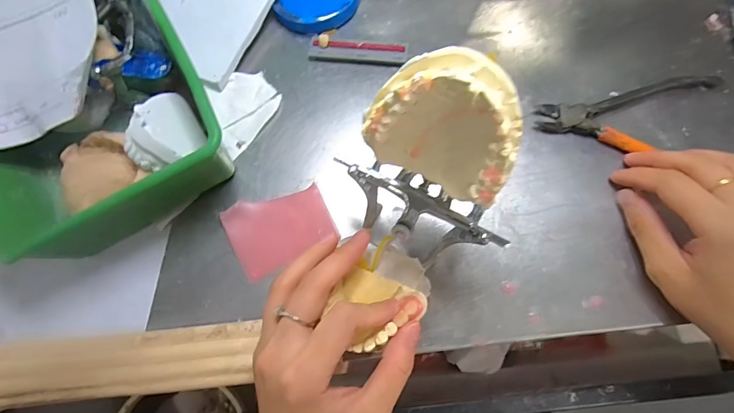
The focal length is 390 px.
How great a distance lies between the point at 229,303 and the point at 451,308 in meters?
0.157

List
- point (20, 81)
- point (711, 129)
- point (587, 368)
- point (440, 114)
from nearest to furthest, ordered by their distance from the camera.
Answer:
1. point (440, 114)
2. point (20, 81)
3. point (711, 129)
4. point (587, 368)

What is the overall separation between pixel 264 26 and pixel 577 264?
319 mm

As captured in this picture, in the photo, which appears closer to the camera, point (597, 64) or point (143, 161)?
point (143, 161)

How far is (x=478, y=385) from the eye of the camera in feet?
1.254

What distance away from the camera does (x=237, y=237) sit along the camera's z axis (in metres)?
0.282

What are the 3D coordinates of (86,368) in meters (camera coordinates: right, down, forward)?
(-0.194, 0.112, 0.267)

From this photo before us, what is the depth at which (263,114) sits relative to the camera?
1.028 ft

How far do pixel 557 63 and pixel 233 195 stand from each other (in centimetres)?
28.5

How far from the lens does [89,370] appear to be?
26.7 centimetres

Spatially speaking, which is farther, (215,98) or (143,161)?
(215,98)

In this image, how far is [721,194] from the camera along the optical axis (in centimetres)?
23.2

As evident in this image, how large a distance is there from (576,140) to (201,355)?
31.5 cm

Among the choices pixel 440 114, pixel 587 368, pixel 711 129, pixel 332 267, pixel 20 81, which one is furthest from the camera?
pixel 587 368

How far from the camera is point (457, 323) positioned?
0.879 ft

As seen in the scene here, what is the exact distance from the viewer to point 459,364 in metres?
0.377

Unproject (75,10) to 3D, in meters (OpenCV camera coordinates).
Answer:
(-0.190, -0.128, 0.253)

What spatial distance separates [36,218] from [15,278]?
0.168 feet

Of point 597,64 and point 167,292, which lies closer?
point 167,292

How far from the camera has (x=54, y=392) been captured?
264 millimetres

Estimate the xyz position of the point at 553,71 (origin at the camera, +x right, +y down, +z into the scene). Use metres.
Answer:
(0.154, -0.112, 0.320)

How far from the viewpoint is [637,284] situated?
0.269 m

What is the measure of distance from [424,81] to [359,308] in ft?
0.424
